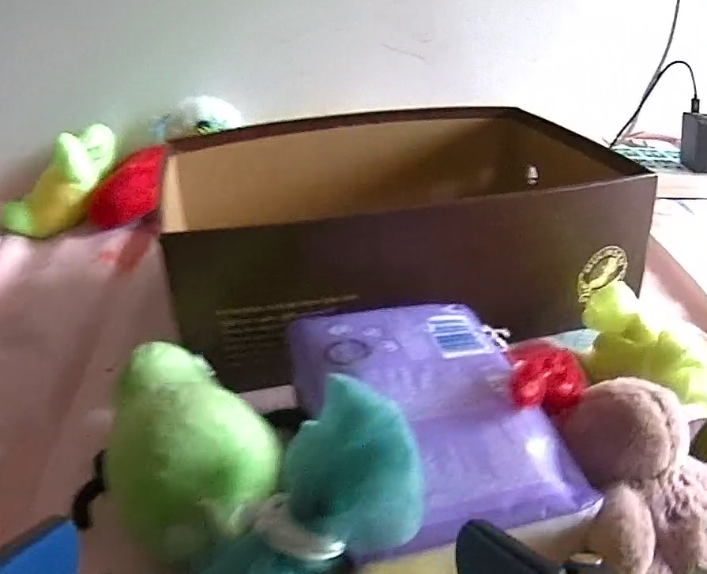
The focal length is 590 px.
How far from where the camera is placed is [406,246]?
31.3 cm

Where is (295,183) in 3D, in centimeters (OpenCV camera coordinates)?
(-4.9, -9.1, 50.8)

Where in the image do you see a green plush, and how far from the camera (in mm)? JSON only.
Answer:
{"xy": [187, 456], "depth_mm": 209}

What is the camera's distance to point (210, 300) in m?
0.308

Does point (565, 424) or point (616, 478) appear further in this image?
point (565, 424)

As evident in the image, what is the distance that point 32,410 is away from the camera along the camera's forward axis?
36.5 centimetres

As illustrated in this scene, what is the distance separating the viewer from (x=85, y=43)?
680 millimetres

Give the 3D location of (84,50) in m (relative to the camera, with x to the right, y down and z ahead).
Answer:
(-0.342, -0.330, 0.685)

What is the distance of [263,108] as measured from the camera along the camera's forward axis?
765 millimetres

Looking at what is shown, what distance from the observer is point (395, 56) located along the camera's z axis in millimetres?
755

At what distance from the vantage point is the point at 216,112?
70.0cm

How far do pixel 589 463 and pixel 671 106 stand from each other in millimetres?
825

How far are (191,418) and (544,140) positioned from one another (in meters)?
0.406

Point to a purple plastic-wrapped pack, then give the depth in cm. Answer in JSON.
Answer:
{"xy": [444, 425], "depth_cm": 22.8}

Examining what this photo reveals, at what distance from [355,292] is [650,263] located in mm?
321

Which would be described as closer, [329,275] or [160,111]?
[329,275]

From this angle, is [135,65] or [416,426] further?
[135,65]

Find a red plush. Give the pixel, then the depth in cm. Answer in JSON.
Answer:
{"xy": [128, 196], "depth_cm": 61.2}

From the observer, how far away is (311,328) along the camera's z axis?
0.297 meters

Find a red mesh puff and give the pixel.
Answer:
(547,377)

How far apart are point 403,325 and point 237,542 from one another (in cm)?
14.3

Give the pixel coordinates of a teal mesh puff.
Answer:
(337,488)
